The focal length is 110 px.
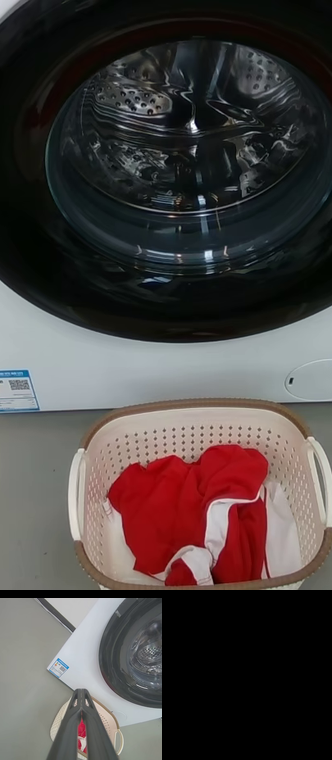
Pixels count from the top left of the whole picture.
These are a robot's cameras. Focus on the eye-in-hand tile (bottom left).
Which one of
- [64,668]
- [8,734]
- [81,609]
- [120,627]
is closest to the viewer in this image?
[120,627]

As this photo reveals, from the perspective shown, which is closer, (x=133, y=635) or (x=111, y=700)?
(x=133, y=635)

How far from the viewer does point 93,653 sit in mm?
446

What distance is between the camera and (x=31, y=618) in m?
0.740

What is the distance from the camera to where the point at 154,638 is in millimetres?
377

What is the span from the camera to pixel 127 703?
1.877 feet

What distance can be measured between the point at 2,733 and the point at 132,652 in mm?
548

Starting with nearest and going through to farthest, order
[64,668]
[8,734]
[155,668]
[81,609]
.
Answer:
[8,734] → [155,668] → [64,668] → [81,609]

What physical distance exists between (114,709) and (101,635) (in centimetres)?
42.9

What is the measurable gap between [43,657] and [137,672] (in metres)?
0.503

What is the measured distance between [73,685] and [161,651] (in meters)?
0.422

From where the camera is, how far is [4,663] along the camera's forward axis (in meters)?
0.495

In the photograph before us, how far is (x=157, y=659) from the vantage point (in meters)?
0.423

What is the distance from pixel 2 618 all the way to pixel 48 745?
2.287 feet

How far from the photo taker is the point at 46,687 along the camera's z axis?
565 millimetres

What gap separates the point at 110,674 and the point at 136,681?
120mm

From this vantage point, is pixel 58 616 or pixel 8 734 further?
pixel 58 616

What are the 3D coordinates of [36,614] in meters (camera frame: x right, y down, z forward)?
(-0.326, -0.469, 0.787)

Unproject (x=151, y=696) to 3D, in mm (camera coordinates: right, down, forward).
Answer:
(310, 79, 484)

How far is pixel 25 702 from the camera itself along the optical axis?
0.472 metres

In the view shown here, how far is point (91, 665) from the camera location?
48.6 centimetres

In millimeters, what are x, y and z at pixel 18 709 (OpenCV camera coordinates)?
(-249, 122, 446)

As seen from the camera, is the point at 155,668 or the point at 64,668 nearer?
the point at 155,668
